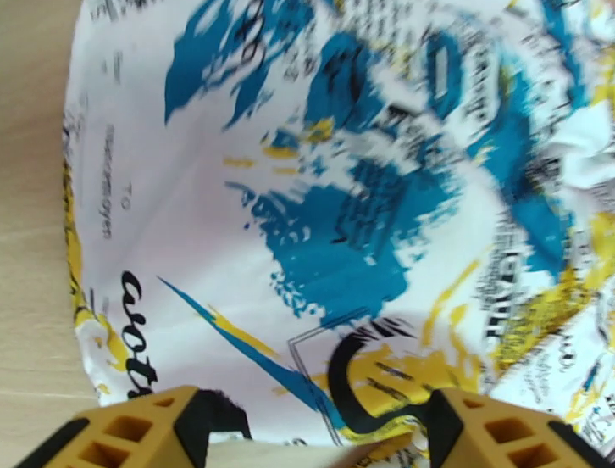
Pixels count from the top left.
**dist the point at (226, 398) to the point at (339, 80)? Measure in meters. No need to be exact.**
About 0.16 m, straight-line.

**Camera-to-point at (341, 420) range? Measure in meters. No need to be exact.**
The camera is 0.17 m from the point at (341, 420).

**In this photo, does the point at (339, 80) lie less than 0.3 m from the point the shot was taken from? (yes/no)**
Yes

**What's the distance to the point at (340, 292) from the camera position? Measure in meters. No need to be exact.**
It's 0.16 m away.

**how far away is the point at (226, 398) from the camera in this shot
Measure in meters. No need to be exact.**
0.16 m from the camera.

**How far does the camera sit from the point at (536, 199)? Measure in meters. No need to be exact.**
Approximately 0.18 m.

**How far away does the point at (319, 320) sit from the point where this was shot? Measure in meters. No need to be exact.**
0.16 m.

